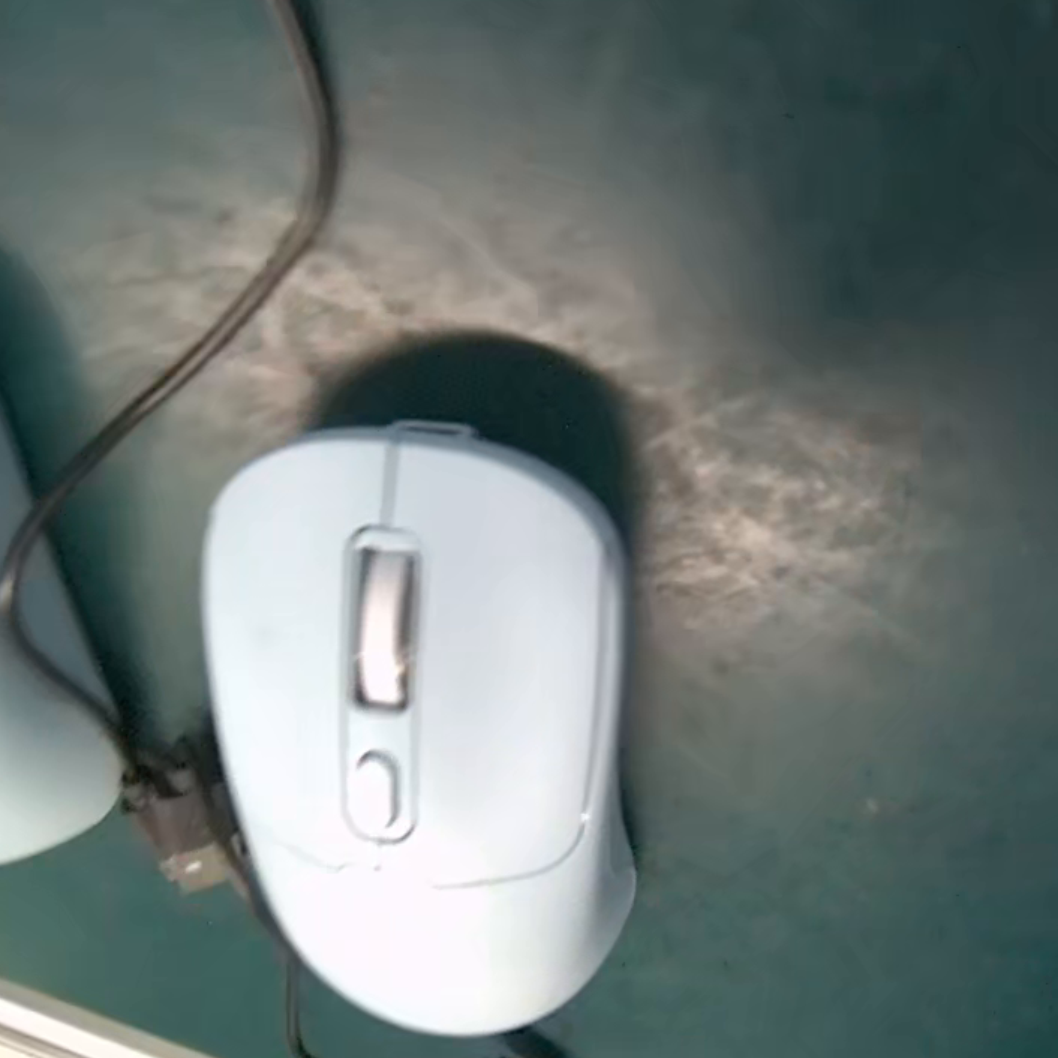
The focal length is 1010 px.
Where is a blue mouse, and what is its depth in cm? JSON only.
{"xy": [424, 736], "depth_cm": 12.8}
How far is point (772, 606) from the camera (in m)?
0.14
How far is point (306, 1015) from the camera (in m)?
0.22
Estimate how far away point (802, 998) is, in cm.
18.5
